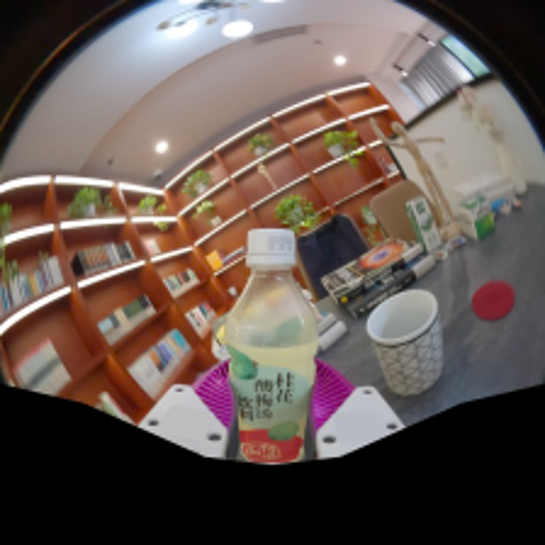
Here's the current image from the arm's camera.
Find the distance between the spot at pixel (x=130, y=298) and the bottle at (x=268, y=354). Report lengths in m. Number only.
1.88
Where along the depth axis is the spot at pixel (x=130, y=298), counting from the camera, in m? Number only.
1.50
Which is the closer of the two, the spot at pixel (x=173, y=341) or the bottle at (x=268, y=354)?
bottle at (x=268, y=354)
